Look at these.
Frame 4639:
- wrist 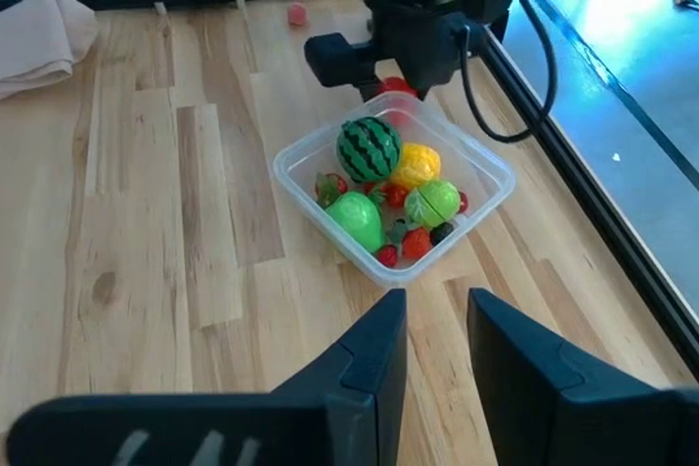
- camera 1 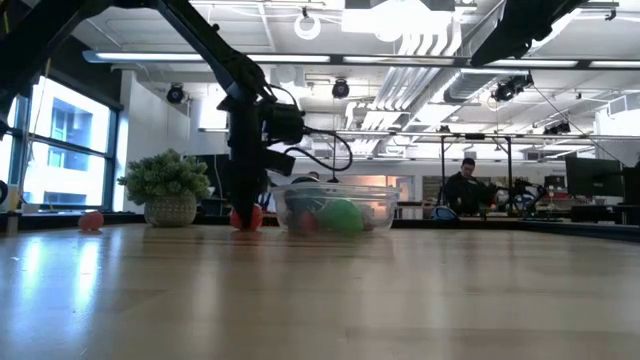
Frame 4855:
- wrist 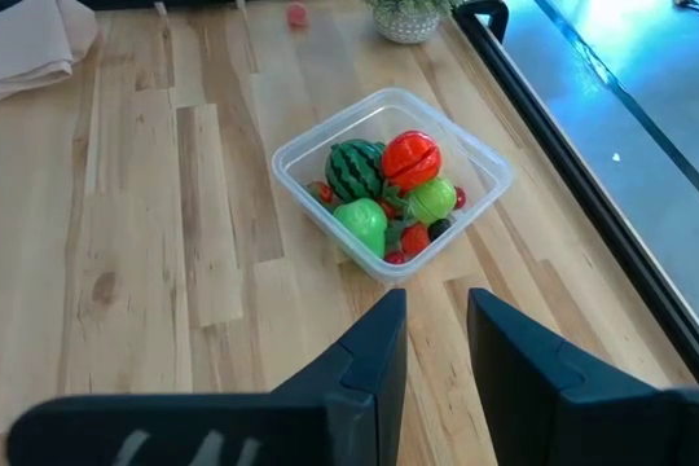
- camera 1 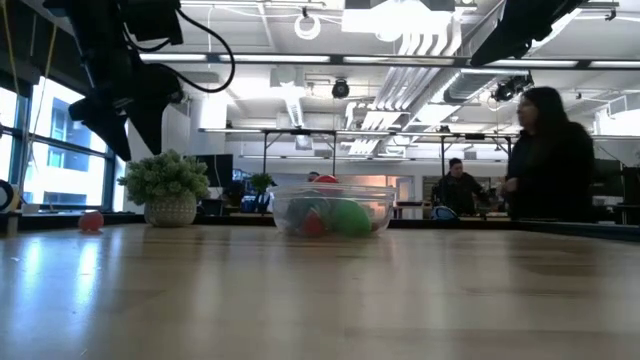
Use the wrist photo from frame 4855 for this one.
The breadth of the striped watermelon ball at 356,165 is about 53 millimetres.
